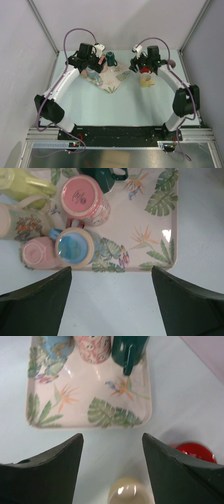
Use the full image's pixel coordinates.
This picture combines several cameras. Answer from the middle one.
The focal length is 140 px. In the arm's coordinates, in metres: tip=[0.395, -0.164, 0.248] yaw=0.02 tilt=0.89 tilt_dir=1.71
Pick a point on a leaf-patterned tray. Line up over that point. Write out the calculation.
Leaf-patterned tray: at (154, 238)
Spot straight below the gripper: (124, 259)
Gap right in the image: about 0.079 m
Gap up in the image: about 0.056 m
Image right, in the arm's axes = (cos(yaw), sin(yaw)) = (cos(0.02), sin(0.02)) = (1.000, 0.020)
Image up, in the arm's axes = (-sin(yaw), cos(yaw)) = (-0.020, 1.000)
Move = gap right * image right + gap up * image up = 0.079 * (1.000, 0.020) + 0.056 * (-0.020, 1.000) = (0.078, 0.058) m
Target = tip + move = (0.395, -0.164) + (0.078, 0.058) = (0.473, -0.106) m
Length of the move = sqrt(0.078^2 + 0.058^2) = 0.097 m
Lined up already (within 0.02 m)? 0.097 >= 0.02, so no
